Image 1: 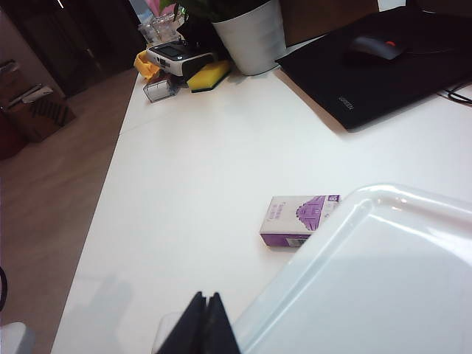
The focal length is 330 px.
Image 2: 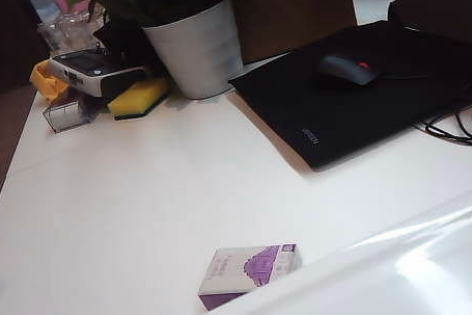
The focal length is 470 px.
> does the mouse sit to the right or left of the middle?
right
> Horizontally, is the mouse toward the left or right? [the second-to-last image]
right
